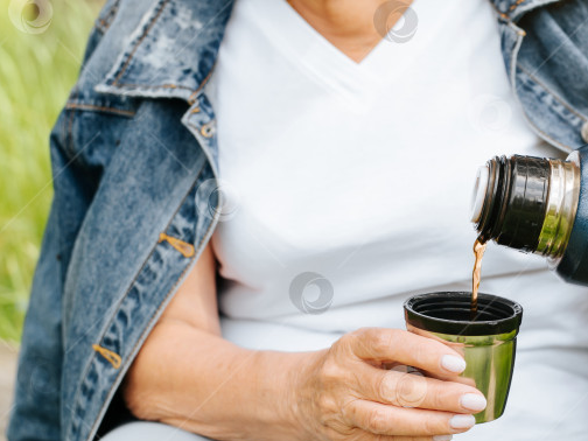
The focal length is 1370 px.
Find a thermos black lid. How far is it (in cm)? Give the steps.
Position in the image: (511, 201)
Opposite edges: (503, 244), (519, 155)
Apparent size = sqrt((519 - 503)^2 + (244 - 155)^2) = 90 px
Physical size ≈ 5.1 cm
Distance from the camera = focal length * physical size / apparent size = 1370 * 5.1 / 90 = 77.6 cm
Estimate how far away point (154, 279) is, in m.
0.979
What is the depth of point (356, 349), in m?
0.810
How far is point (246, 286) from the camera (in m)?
1.001
